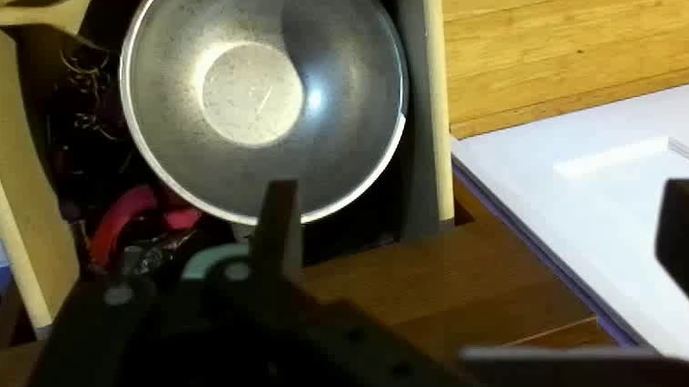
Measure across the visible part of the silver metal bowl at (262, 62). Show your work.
True size ≈ 19.1 cm
Opposite edges: (124, 110), (405, 68)
Size in pixels = sqrt((405 - 124)^2 + (110 - 68)^2) = 284 px
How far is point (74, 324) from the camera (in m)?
0.101
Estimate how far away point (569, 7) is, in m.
1.546
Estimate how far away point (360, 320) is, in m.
0.095
